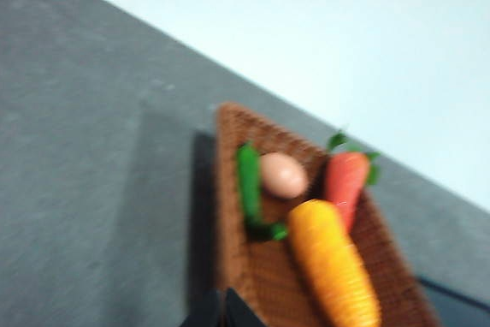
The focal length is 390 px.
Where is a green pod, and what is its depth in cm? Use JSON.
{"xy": [250, 181], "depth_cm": 36.8}
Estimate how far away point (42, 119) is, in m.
0.340
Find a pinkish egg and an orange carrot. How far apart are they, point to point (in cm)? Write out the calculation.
Pinkish egg: at (284, 175), depth ≈ 40.4 cm
Orange carrot: at (346, 181), depth ≈ 41.9 cm
Gap in the image plane ≈ 6.9 cm
Depth gap = 41.9 - 40.4 = 1.5 cm
Total distance = √(gap in the image plane² + depth gap²) = √(6.9² + 1.5²) = 7.1 cm
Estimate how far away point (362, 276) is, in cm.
31.7
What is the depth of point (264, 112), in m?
0.644
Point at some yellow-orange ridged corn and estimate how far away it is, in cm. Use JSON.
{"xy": [336, 270], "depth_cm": 31.5}
